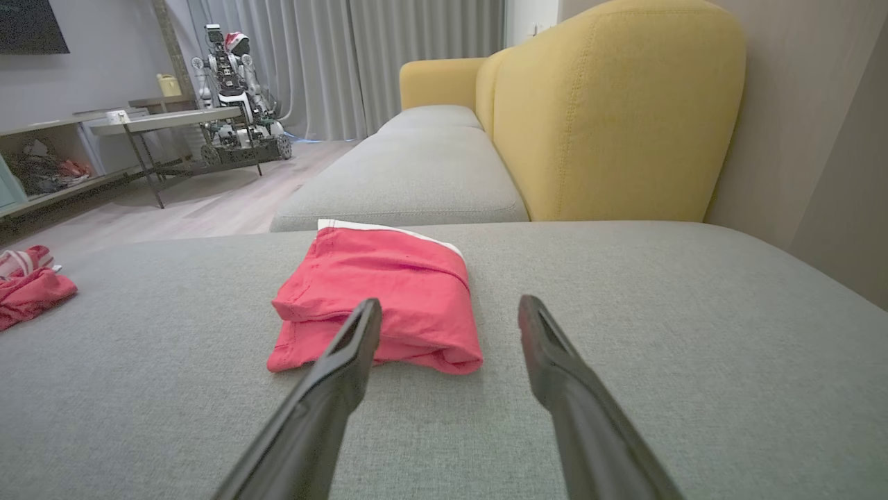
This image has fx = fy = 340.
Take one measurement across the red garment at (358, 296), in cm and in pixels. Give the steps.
Physical size: about 15.2 cm
Edge pixels: (278, 295), (470, 298)
Size in pixels = sqrt((470 - 278)^2 + (298 - 295)^2) = 192 px
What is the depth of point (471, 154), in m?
1.009
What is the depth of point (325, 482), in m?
0.068
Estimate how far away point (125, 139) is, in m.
2.195
